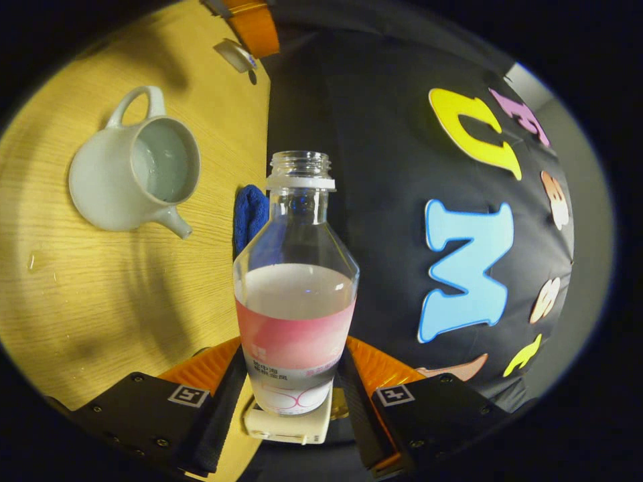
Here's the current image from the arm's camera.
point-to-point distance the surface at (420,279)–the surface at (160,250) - 18.8 inches
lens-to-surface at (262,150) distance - 17.0 inches
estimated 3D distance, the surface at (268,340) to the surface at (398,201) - 16.9 inches
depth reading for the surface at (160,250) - 6.0 inches
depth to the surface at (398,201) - 17.1 inches
